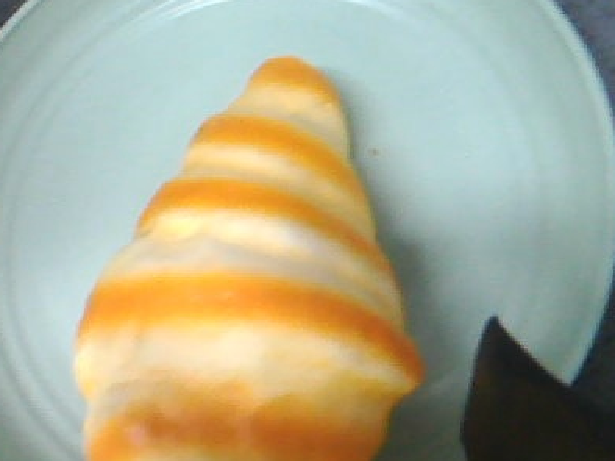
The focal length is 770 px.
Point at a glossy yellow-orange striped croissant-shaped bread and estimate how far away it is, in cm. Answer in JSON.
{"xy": [242, 346], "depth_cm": 16.1}
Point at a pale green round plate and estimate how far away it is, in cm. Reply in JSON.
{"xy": [486, 64], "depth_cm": 22.4}
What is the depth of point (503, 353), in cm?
10.8
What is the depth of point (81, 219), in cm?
24.8
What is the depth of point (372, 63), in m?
0.24
